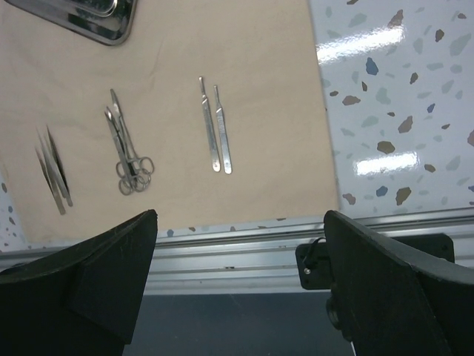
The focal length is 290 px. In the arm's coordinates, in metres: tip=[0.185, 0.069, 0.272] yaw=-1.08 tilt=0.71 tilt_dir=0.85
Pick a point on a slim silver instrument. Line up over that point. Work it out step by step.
Slim silver instrument: at (206, 109)
Where the gripper would land: (298, 154)
Error right in the picture ≈ -0.131 m
Error up in the picture ≈ 0.060 m
Picture right, in the arm's axes = (cos(yaw), sin(yaw)) = (cos(-1.08), sin(-1.08)) = (0.471, -0.882)
Picture up, in the arm's axes = (-sin(yaw), cos(yaw)) = (0.882, 0.471)
Move = error right × picture right + error up × picture up = -0.131 × (0.471, -0.882) + 0.060 × (0.882, 0.471) = (-0.009, 0.144) m
Goal = tip + move = (0.185, 0.069) + (-0.009, 0.144) = (0.176, 0.213) m
Distance to move = √((-0.009)² + 0.144²) = 0.144 m
Lined up to begin with (within 0.02 m)? 0.144 ≥ 0.02, so no
